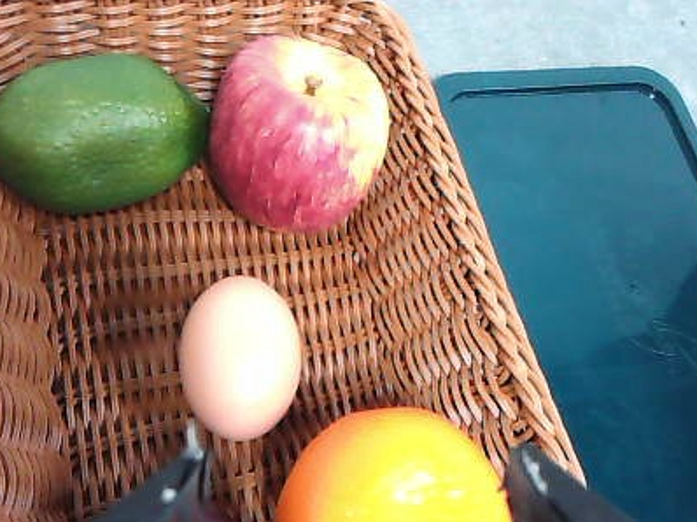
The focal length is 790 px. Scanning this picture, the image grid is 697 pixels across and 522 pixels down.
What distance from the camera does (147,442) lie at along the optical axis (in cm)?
29.8

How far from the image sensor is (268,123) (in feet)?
0.968

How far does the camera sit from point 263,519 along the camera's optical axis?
0.293 metres

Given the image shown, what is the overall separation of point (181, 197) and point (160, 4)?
0.258 ft

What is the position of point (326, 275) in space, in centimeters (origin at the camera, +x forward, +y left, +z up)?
(34.8, 1.0, -0.7)

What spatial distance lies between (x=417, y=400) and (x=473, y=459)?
6.2cm

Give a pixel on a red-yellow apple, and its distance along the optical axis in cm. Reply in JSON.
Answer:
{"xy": [296, 130], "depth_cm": 29.4}

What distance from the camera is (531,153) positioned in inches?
16.62

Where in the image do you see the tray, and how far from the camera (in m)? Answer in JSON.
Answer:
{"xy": [626, 316], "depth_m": 0.389}

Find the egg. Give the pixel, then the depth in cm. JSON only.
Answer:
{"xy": [242, 356], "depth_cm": 27.6}

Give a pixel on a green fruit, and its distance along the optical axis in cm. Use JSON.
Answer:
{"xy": [91, 126], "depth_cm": 29.0}

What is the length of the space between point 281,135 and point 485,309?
0.331 feet

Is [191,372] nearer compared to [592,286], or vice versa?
[191,372]

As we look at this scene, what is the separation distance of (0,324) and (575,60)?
349mm

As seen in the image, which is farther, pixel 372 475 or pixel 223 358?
pixel 223 358

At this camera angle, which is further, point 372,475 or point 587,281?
point 587,281

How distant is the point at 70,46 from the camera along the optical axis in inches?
13.03

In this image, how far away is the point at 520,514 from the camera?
115mm

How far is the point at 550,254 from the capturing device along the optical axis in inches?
15.50

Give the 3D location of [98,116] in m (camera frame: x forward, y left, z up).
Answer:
(0.291, 0.090, 0.052)

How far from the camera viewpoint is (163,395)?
308 mm
